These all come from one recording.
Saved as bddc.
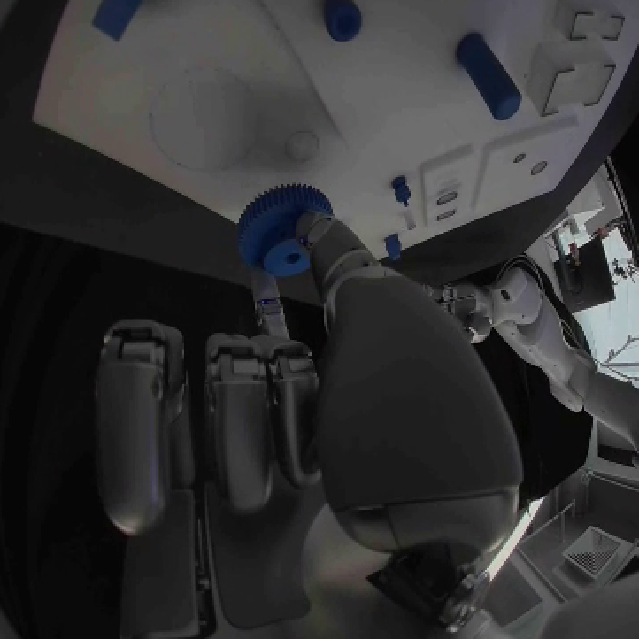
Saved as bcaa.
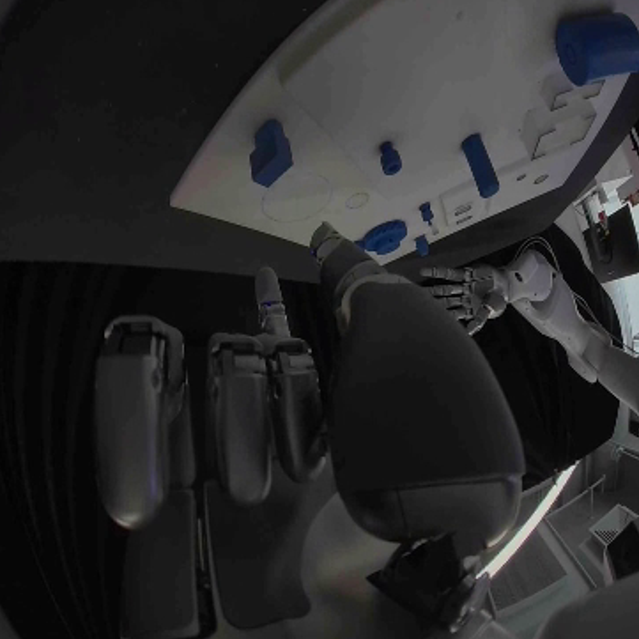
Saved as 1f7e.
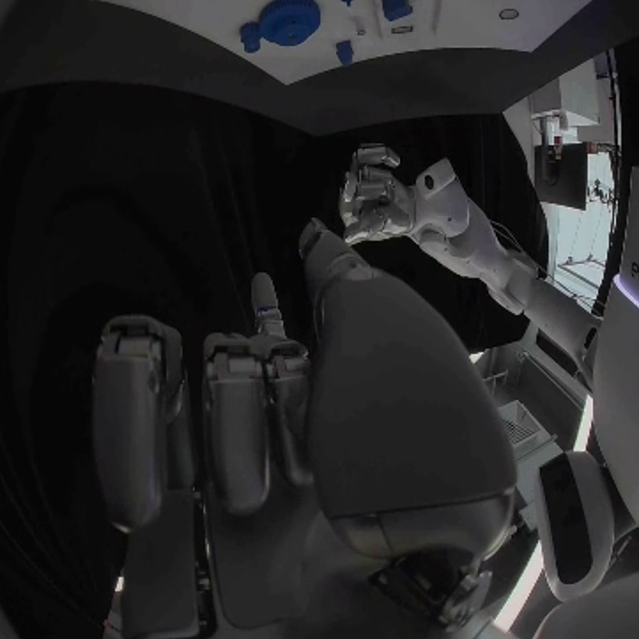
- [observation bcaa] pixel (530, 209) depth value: 340 millimeters
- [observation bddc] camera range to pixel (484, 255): 495 millimeters
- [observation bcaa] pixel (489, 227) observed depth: 396 millimeters
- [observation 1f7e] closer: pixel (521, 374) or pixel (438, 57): pixel (438, 57)
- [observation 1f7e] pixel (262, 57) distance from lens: 225 millimeters
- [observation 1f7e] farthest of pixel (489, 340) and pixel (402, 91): pixel (489, 340)
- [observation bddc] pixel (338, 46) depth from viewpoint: 76 millimeters
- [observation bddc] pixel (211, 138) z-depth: 117 millimeters
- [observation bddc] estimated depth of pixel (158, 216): 163 millimeters
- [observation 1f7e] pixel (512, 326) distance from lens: 1363 millimeters
